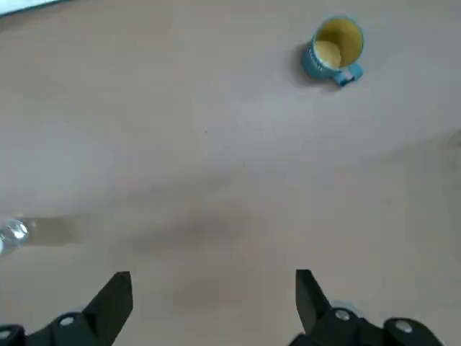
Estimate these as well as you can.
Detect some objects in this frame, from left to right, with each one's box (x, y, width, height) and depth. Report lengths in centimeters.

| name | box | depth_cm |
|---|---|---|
| clear glass object | [0, 219, 33, 36] | 57.2 |
| blue mug | [302, 16, 62, 70] | 51.5 |

